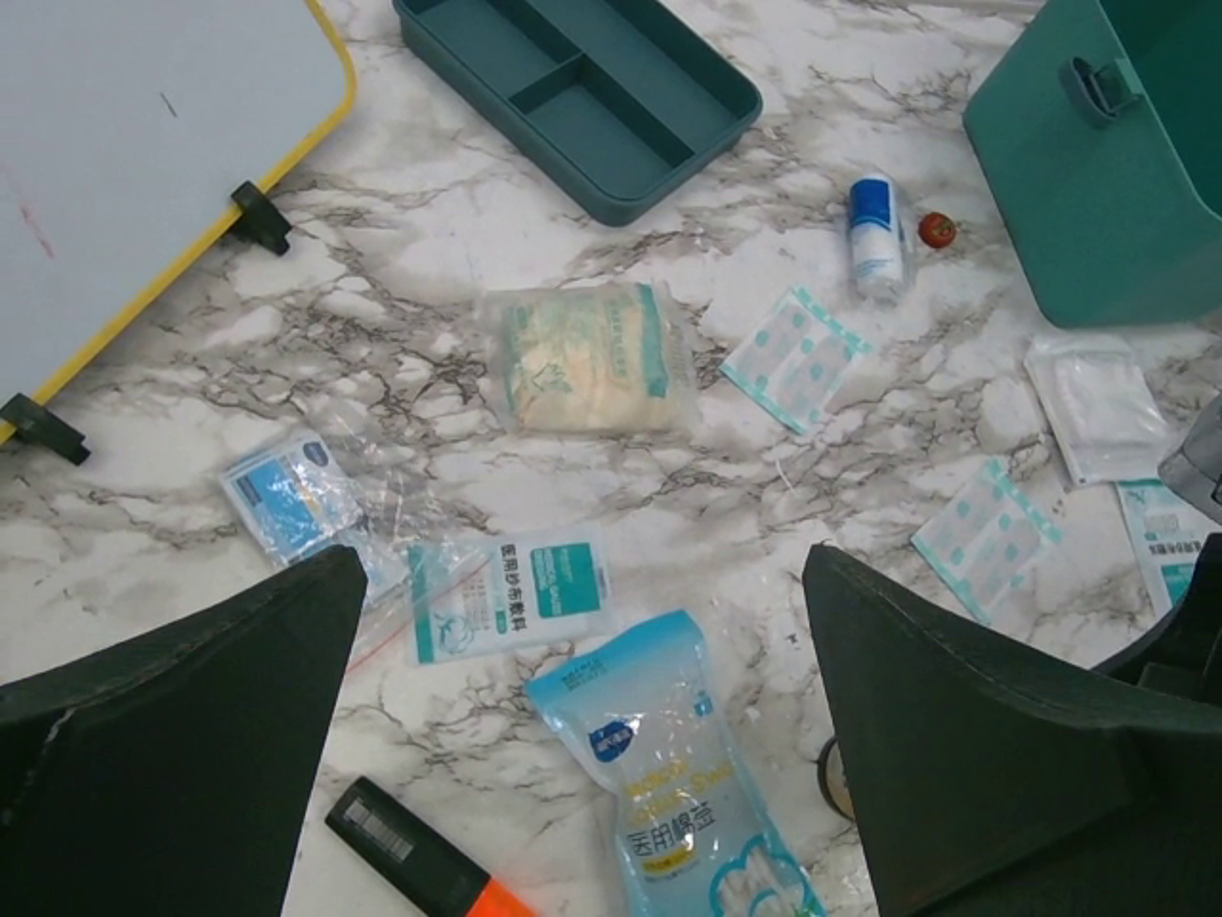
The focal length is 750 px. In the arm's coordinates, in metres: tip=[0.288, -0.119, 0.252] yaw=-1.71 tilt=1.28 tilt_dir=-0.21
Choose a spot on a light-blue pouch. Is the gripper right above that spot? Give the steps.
Light-blue pouch: at (634, 711)
Where the gripper would land: (494, 692)
Offset right in the picture ≈ 0.064 m
Offset up in the picture ≈ -0.009 m
Picture right, in the arm's axes = (cos(yaw), sin(yaw)) = (cos(-1.71), sin(-1.71)) = (-0.139, -0.990)
Picture up, in the arm's axes = (-sin(yaw), cos(yaw)) = (0.990, -0.139)
Move = offset right × picture right + offset up × picture up = 0.064 × (-0.139, -0.990) + (-0.009) × (0.990, -0.139) = (-0.018, -0.062) m
Goal = tip + move = (0.288, -0.119) + (-0.018, -0.062) = (0.270, -0.181) m
Distance to move = √((-0.018)² + (-0.062)²) = 0.065 m
Lined up (within 0.02 m)? 0.065 ≥ 0.02, so no
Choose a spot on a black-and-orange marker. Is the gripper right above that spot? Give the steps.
Black-and-orange marker: at (413, 858)
Where the gripper would land: (494, 692)
Offset right in the picture ≈ -0.031 m
Offset up in the picture ≈ -0.071 m
Picture right, in the arm's axes = (cos(yaw), sin(yaw)) = (cos(-1.71), sin(-1.71)) = (-0.139, -0.990)
Picture up, in the arm's axes = (-sin(yaw), cos(yaw)) = (0.990, -0.139)
Move = offset right × picture right + offset up × picture up = -0.031 × (-0.139, -0.990) + (-0.071) × (0.990, -0.139) = (-0.066, 0.041) m
Goal = tip + move = (0.288, -0.119) + (-0.066, 0.041) = (0.222, -0.078) m
Distance to move = √((-0.066)² + 0.041²) = 0.078 m
Lined up (within 0.02 m)? 0.078 ≥ 0.02, so no
